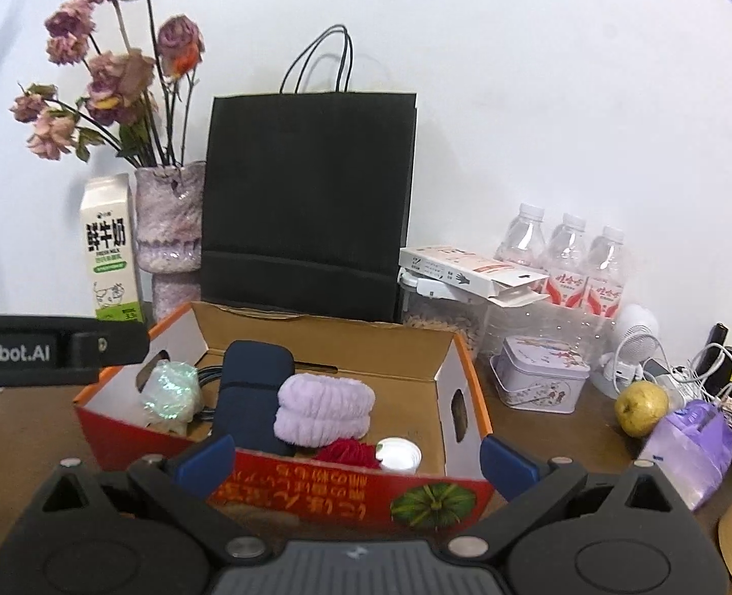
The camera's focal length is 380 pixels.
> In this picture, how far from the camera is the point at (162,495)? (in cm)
6cm or so.
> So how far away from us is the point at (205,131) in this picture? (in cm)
51cm, roughly.
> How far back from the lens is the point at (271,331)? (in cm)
The camera is 44cm from the point at (271,331).
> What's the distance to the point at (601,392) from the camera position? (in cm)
It's roughly 46cm from the lens.
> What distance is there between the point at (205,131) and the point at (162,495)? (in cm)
Approximately 58cm.
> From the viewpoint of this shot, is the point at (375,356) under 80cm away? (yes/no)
Yes.
